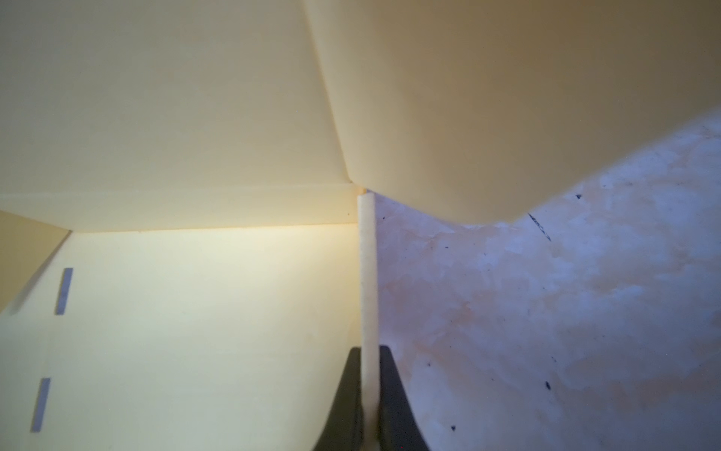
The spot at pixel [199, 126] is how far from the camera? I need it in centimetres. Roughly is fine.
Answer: about 6 cm
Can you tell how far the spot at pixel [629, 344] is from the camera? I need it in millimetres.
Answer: about 138 mm
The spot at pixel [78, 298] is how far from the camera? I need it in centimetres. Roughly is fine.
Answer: about 13 cm
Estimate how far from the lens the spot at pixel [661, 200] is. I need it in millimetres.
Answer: about 166 mm
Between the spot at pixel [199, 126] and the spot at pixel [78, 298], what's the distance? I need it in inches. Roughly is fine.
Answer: about 5 in
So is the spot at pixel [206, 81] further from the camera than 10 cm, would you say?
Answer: no
